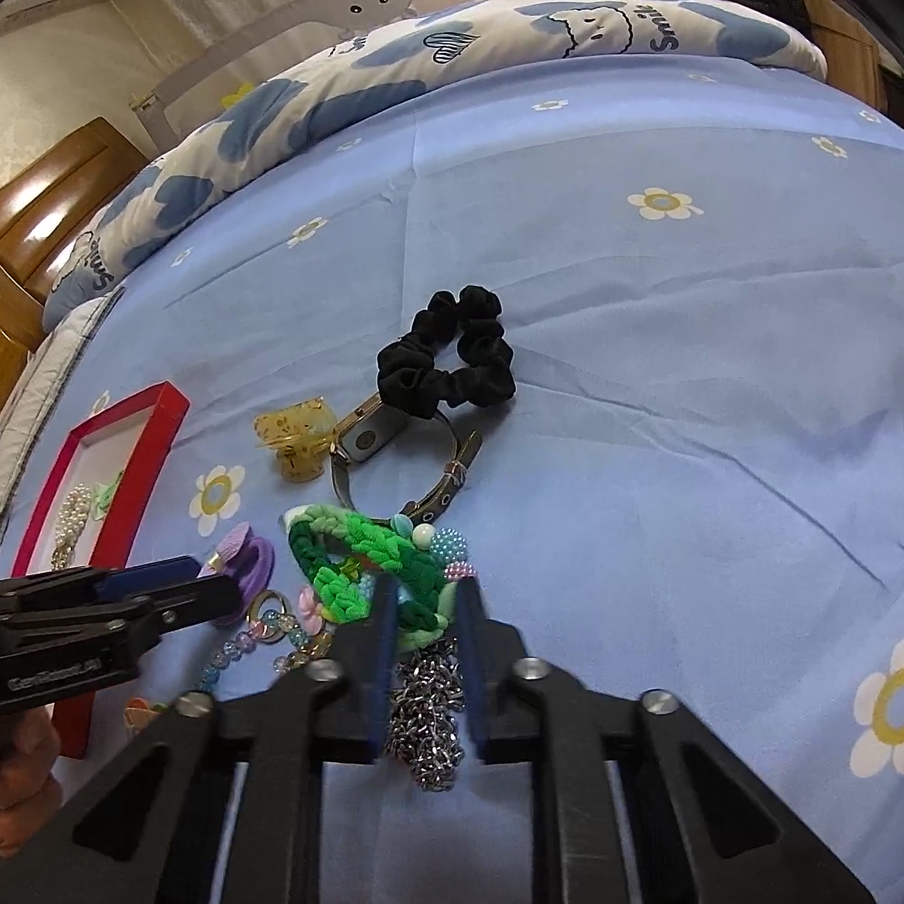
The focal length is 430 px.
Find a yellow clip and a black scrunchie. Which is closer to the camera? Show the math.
Yellow clip: at (298, 431), depth: about 19.6 cm
Black scrunchie: at (410, 384), depth: about 17.3 cm
Comparison: 17.3 < 19.6
Closer to the camera: black scrunchie
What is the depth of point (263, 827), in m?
0.040
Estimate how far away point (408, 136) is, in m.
0.440
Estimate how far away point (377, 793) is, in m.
0.115
